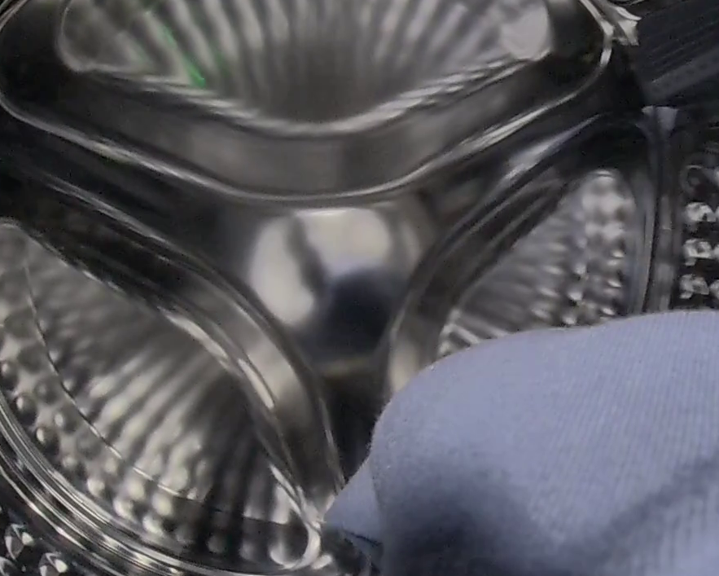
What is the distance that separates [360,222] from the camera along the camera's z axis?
231 mm

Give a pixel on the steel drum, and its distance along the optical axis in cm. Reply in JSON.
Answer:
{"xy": [278, 53], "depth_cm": 22.1}

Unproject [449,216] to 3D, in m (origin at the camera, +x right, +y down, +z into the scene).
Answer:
(0.048, -0.041, 0.234)

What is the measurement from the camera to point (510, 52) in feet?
0.781

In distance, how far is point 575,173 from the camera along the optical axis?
253 mm

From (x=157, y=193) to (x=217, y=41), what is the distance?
0.272 feet

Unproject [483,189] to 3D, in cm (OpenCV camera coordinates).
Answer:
(6.8, -5.8, 23.7)

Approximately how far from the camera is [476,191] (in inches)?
9.29

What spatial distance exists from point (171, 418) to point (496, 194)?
0.753ft

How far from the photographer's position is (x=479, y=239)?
240 millimetres

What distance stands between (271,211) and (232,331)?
0.066 m

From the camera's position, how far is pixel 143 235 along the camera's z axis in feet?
0.748

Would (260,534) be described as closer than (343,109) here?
No

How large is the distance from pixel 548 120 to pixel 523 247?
84 mm

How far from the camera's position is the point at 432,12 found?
23.1 centimetres

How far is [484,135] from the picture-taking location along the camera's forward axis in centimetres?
23.4
